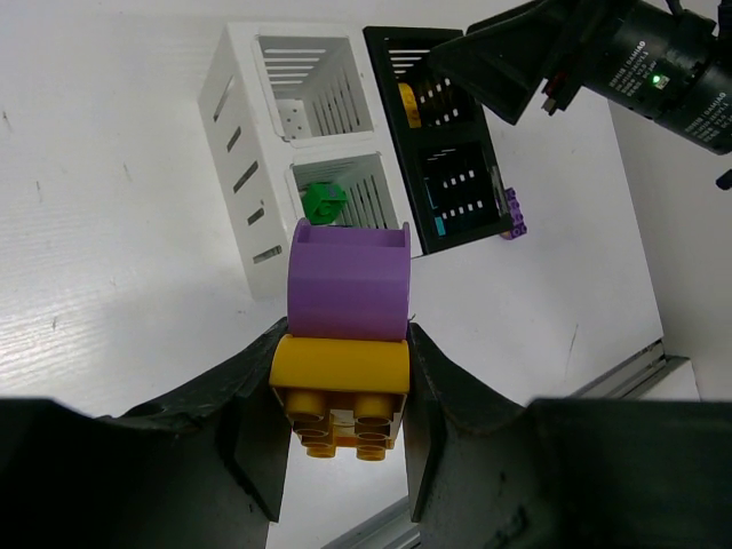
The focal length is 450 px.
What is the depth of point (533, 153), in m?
0.631
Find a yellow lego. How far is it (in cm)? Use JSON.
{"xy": [341, 389], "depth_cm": 10.8}
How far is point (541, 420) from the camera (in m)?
0.036
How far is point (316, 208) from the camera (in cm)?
40.1
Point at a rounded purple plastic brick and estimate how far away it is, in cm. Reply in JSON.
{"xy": [349, 271], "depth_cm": 11.5}
